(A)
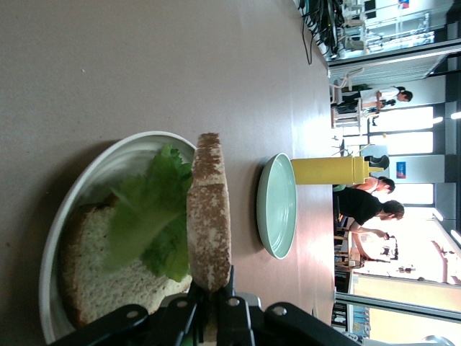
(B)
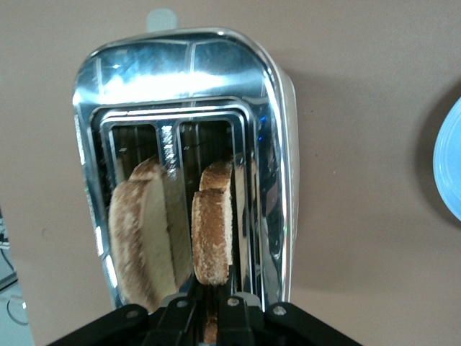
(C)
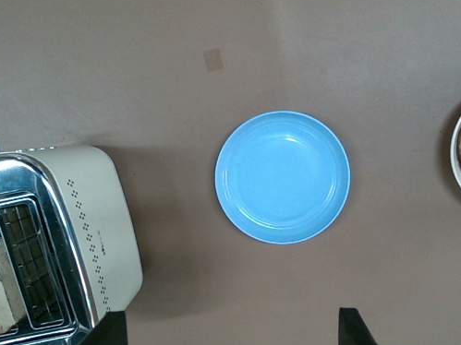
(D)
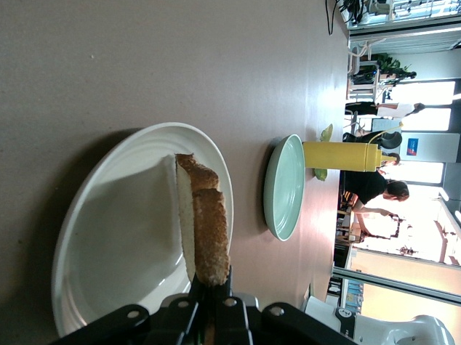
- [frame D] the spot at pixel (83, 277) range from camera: 174 mm.
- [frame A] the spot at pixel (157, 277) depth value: 229 mm.
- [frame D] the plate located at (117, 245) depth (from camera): 193 mm.
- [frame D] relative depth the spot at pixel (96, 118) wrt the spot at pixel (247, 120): -214 mm.
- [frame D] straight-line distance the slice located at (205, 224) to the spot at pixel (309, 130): 669 mm.
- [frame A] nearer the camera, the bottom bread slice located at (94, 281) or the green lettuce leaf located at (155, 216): The bottom bread slice.
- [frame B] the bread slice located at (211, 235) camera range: 138 mm.
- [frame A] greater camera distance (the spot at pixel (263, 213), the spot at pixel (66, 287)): The spot at pixel (263, 213).
